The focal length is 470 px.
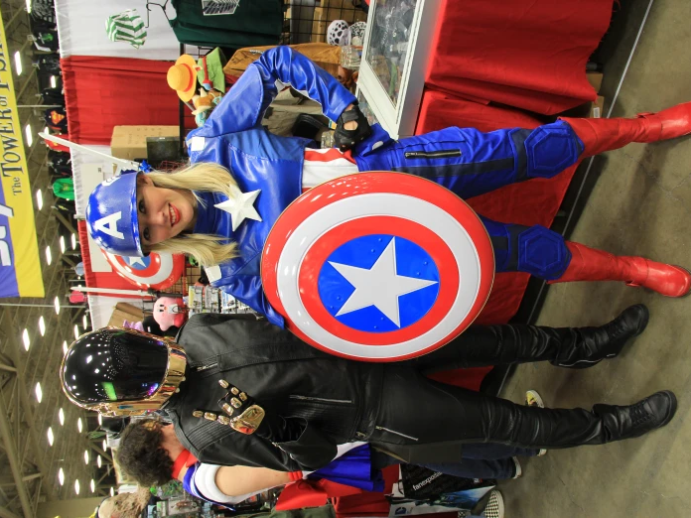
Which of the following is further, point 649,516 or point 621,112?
point 621,112

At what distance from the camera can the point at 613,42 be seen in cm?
243

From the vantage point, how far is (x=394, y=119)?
2615mm

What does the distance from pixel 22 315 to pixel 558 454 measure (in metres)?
8.75

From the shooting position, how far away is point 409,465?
3.12 m

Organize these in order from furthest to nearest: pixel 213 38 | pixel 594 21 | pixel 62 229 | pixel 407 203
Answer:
pixel 62 229, pixel 213 38, pixel 594 21, pixel 407 203

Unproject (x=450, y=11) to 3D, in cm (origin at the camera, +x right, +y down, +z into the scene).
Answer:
(46, -110, 207)

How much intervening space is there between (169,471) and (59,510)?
6.96m

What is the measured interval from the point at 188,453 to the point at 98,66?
3.99 metres

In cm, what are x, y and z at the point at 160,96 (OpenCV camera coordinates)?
(-191, -168, 496)

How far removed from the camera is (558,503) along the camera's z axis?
8.30 feet

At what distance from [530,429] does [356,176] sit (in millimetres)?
1304

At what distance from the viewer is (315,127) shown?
3.29 metres

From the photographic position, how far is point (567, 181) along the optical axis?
2469 mm

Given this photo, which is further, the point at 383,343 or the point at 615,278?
the point at 615,278

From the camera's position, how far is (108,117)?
4874 mm

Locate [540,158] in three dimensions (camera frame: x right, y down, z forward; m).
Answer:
(0.80, -0.41, 1.89)

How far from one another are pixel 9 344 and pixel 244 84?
790 cm

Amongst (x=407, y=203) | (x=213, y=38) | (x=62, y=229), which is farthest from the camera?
(x=62, y=229)

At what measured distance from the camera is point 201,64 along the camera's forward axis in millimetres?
3821

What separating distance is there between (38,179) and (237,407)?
7.75 meters

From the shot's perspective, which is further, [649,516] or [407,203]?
[649,516]

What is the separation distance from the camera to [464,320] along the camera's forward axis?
64.8 inches
